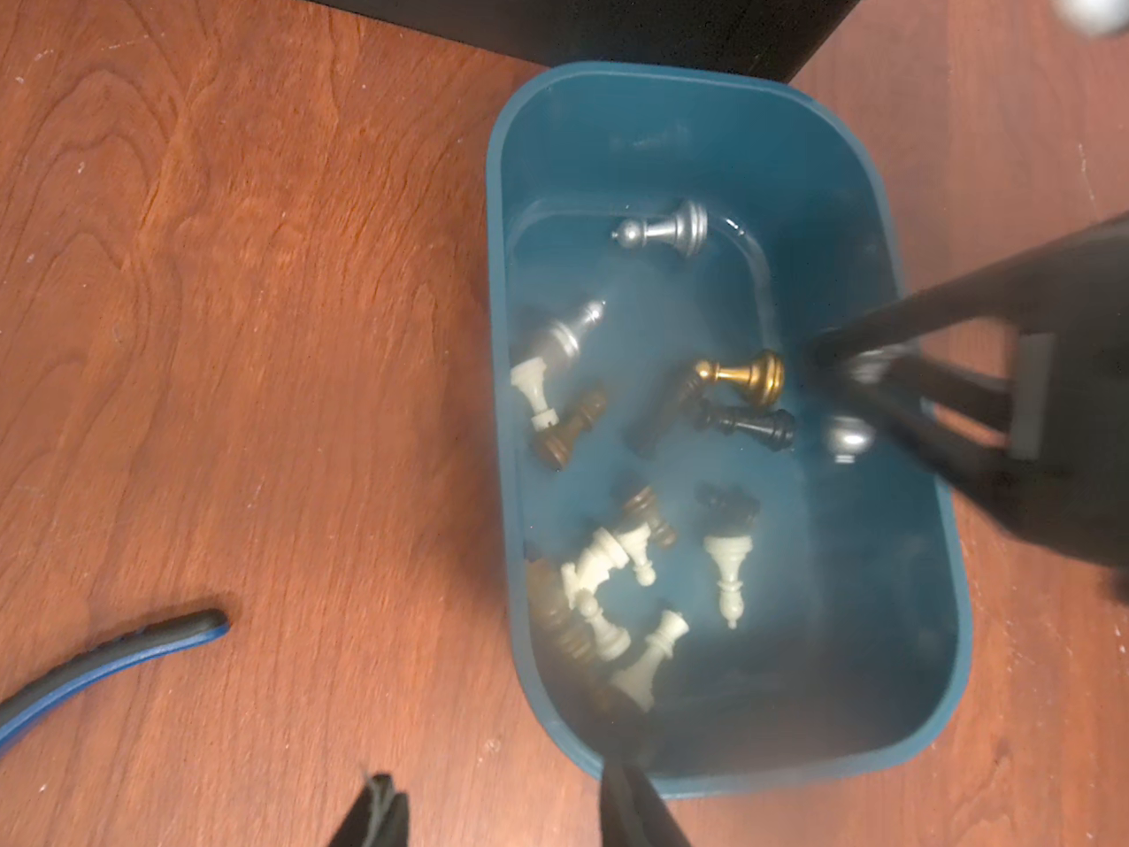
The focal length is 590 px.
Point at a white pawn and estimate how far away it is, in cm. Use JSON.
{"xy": [632, 681], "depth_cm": 23.4}
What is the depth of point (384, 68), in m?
0.29
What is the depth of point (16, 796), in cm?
20.3
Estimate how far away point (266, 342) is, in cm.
25.2
